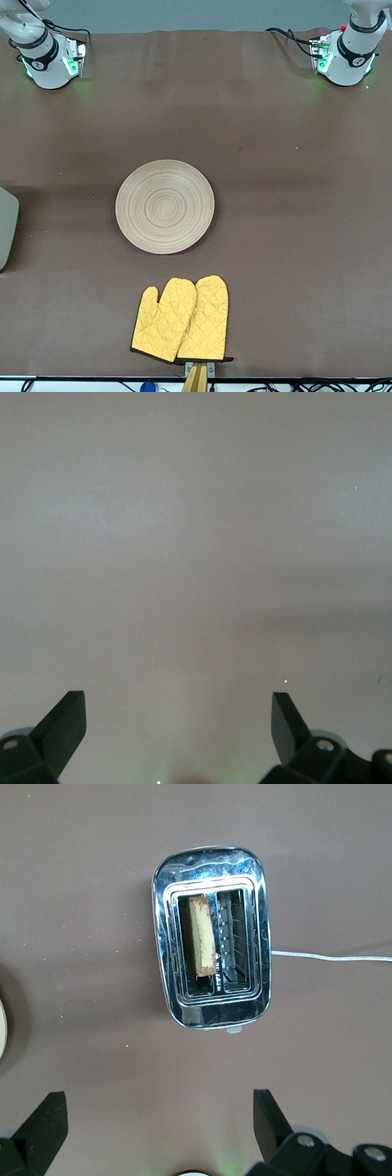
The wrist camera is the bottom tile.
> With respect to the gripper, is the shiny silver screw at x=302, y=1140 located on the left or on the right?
right
